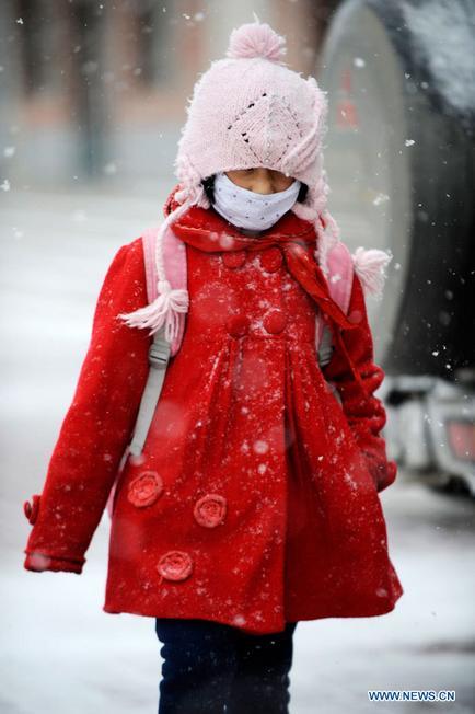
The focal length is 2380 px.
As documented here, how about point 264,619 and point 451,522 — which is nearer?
point 264,619

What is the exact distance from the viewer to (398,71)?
7.39 metres

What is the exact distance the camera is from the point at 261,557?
4.82 m

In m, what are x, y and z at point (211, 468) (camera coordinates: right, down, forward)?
(-0.05, 0.23, 4.91)

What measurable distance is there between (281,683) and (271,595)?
548mm

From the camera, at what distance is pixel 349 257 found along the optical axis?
5.28 metres

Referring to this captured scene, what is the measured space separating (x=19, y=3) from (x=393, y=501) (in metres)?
2.15

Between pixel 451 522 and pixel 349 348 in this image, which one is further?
pixel 451 522

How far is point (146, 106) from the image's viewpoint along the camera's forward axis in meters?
7.83

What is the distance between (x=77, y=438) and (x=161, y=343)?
0.27 metres

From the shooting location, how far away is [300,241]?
5.08m

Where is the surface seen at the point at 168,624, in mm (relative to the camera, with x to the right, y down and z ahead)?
(-143, 551, 4906)

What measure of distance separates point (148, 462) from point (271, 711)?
792 millimetres

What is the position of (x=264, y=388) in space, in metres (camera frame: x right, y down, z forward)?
(0.06, 0.06, 4.92)

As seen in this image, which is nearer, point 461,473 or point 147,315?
point 147,315

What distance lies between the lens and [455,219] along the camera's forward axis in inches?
304

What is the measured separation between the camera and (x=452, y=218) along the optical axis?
7.72 m

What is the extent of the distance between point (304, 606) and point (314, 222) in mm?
828

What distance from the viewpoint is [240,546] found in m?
4.87

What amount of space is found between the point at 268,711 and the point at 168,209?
117 cm

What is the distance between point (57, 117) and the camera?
7918 millimetres
